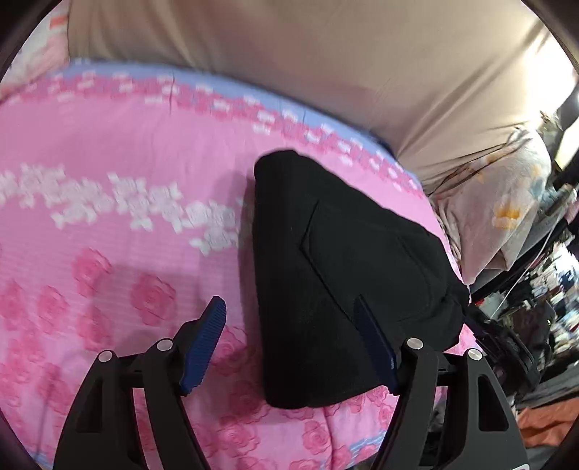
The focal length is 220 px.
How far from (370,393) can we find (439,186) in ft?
2.64

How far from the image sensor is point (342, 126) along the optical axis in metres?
0.54

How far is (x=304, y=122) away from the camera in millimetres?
440

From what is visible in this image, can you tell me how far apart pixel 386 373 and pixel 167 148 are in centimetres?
29.3

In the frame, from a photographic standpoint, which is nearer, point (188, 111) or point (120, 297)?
point (120, 297)

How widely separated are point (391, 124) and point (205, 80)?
0.50m

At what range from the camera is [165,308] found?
140mm

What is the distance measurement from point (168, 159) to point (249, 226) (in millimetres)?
127

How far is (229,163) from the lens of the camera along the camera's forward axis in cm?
26.4

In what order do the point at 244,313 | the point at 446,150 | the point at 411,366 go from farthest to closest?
the point at 446,150, the point at 244,313, the point at 411,366

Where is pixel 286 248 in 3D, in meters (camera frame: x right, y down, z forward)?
(-0.004, 0.007, 0.175)

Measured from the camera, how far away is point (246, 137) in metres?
0.32

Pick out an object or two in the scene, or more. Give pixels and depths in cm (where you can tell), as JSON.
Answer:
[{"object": "floral pillow", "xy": [507, 203]}, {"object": "beige cloth", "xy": [290, 54], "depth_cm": 33.9}, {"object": "pants", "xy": [326, 260]}]

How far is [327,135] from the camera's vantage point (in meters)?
0.46

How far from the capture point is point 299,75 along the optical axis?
39.1 centimetres

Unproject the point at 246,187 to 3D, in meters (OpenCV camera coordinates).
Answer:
(-0.052, -0.063, 0.256)

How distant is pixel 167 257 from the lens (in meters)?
0.16
